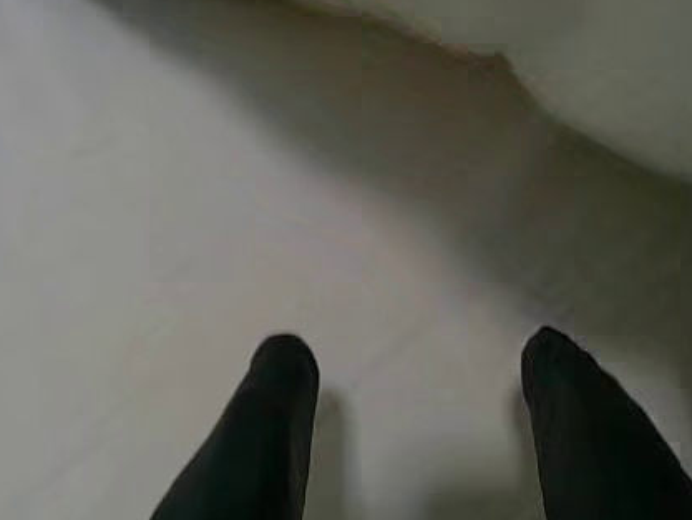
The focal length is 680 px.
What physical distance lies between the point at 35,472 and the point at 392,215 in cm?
10.3

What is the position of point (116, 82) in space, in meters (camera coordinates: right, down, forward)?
(-0.076, -0.059, 0.223)

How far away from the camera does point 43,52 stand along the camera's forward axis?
0.796ft

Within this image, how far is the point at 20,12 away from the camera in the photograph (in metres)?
0.261

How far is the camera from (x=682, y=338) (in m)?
0.146

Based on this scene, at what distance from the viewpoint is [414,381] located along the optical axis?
145mm

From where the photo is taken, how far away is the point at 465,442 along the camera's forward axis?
0.137 metres

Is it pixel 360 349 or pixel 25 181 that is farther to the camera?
pixel 25 181

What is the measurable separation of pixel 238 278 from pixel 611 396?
106 mm

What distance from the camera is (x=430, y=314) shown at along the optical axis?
153 millimetres

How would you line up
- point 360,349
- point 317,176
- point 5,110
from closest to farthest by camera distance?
point 360,349, point 317,176, point 5,110

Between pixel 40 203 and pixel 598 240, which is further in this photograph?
pixel 40 203

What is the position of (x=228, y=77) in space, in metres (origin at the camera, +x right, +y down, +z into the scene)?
(-0.037, -0.057, 0.212)

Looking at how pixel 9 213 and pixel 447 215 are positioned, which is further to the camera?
pixel 9 213

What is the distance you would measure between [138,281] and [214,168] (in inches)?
1.52

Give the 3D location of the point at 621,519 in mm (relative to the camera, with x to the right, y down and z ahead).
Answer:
(28, 26, 67)

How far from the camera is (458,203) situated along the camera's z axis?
0.171 meters

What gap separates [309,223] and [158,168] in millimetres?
54

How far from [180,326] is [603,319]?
10.0cm

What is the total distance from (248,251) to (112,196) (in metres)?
0.051

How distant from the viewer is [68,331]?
0.173 meters

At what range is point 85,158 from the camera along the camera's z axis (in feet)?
0.679

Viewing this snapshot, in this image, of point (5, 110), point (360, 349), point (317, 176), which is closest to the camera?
point (360, 349)
